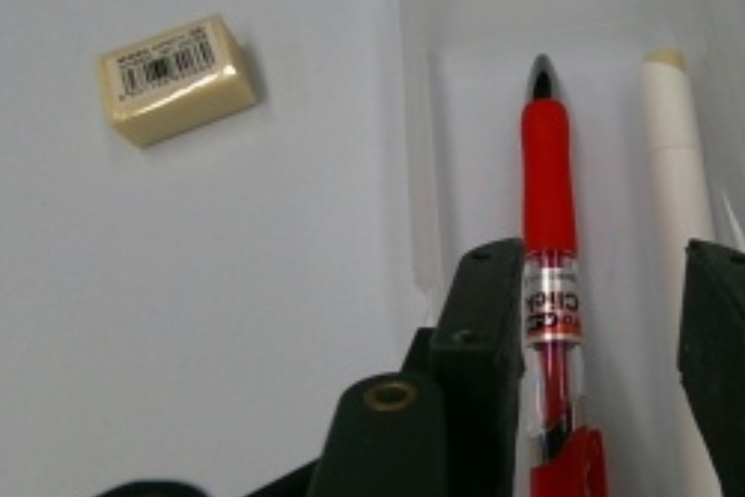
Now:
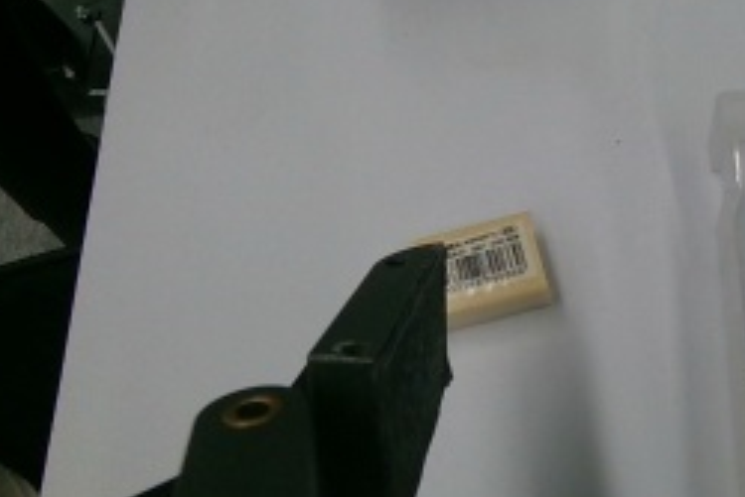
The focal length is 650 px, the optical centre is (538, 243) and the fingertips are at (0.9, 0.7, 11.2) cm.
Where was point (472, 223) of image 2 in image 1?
[160, 32]
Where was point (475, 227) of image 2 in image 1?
[163, 34]
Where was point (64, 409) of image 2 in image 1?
out of view
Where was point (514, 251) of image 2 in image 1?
[201, 49]
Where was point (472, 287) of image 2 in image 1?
[158, 87]
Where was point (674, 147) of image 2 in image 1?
out of view
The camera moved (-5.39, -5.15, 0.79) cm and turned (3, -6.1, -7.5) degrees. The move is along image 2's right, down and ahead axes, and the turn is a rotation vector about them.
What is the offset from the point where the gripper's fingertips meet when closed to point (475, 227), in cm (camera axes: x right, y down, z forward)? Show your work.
In image 1: (163, 34)
Lens distortion: small
Corrected for the turn = (163, 34) rotated by (-3, 6.1, 7.5) degrees = (281, 41)
Shift in x = 281 - 475 = -194 px
Pixels from centre = 281 - 538 = -257 px
Depth = (focal length × move right - pixels from centre × move ahead) / shift = (650 × (-5.39) - (-257) × 0.79) / (-194) = (-3503.5 - (-203.03)) / (-194) = -3300.47 / (-194) = 17.0 cm
Right of the camera = (x - centre x) × depth / focal length = (475 - 538) × 17.0 / 650 = -1.6 cm
Down from the camera = (y - centre y) × depth / focal length = (227 - 243) × 17.0 / 650 = -0.4 cm
From the fingertips = (right, down, depth) - fingertips = (-1.6, -0.4, 17.0) - (0.9, 0.7, 11.2) = (-2.5, -1.1, 5.8) cm
Would the fingertips close on that exact spot? no
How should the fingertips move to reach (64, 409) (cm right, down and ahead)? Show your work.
In image 1: out of view, so can't triangulate
Depth by eye ≈ 16.7 cm
Right of the camera = (x - centre x) × depth / focal length = (64 - 538) × 16.7 / 650 = -12.2 cm
Down from the camera = (y - centre y) × depth / focal length = (409 - 243) × 16.7 / 650 = 4.3 cm
From the fingertips = (right, down, depth) - fingertips = (-12.2, 4.3, 16.7) - (0.9, 0.7, 11.2) = (-13.1, 3.6, 5.5) cm
Would the fingertips close on that exact spot? no
